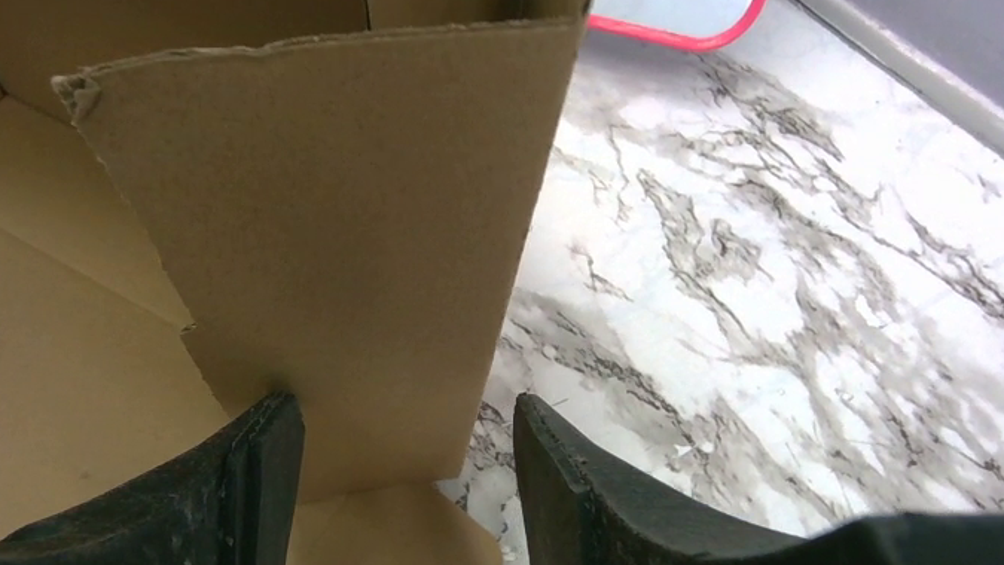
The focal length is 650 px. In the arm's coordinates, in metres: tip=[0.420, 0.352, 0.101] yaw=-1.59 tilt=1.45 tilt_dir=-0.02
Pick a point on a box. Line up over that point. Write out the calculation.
Box: pixel (63, 301)
Where the gripper would land: (404, 513)
Offset right in the picture ≈ -0.136 m
Offset up in the picture ≈ 0.081 m
Picture right, in the arm's axes = (cos(yaw), sin(yaw)) = (cos(-1.59), sin(-1.59)) = (-0.019, -1.000)
Picture up, in the arm's axes = (-sin(yaw), cos(yaw)) = (1.000, -0.019)
Move = offset right * picture right + offset up * picture up = -0.136 * (-0.019, -1.000) + 0.081 * (1.000, -0.019) = (0.084, 0.134) m
Target = tip + move = (0.420, 0.352) + (0.084, 0.134) = (0.504, 0.486) m
Length of the move = sqrt(0.084^2 + 0.134^2) = 0.158 m
Lined up to begin with (within 0.02 m)? 0.158 >= 0.02, so no
